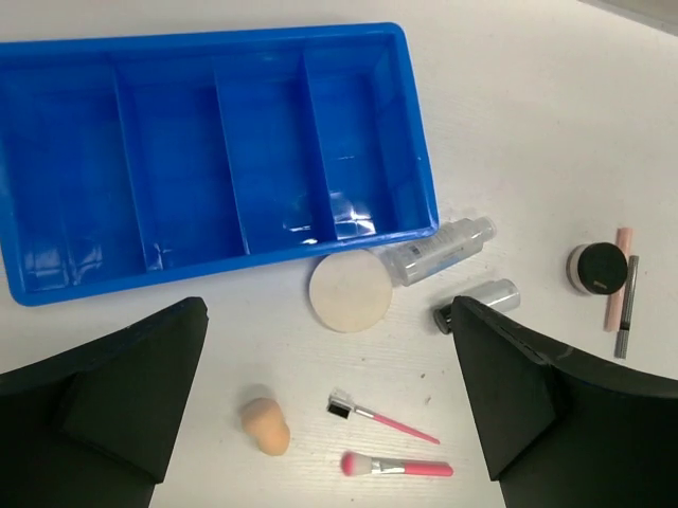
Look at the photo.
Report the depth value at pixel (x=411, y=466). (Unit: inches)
The camera sees pixel (x=411, y=466) at a depth of 17.5 inches.

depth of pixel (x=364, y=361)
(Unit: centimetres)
In camera coordinates, pixel (x=364, y=361) has a depth of 44.2 centimetres.

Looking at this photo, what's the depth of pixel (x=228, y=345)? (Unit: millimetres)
Pixel (x=228, y=345) is at a depth of 414 millimetres.

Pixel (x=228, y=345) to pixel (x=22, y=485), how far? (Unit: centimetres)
The segment joining pixel (x=228, y=345) and pixel (x=22, y=485) has a length of 35.4 centimetres.

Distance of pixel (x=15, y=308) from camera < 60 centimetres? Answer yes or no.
yes

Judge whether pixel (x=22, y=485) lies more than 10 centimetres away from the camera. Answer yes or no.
no

